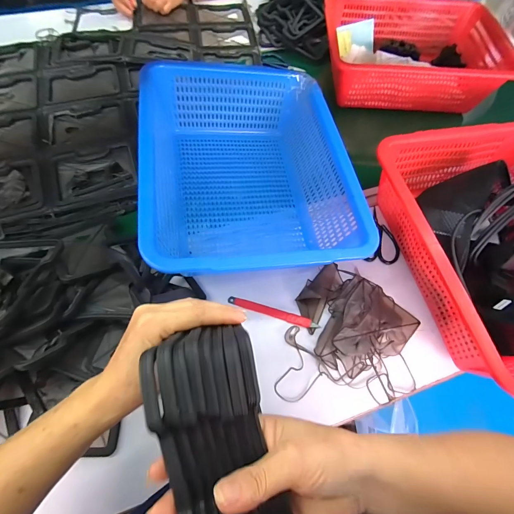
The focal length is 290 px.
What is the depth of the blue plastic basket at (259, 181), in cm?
48.6
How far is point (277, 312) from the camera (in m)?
0.445
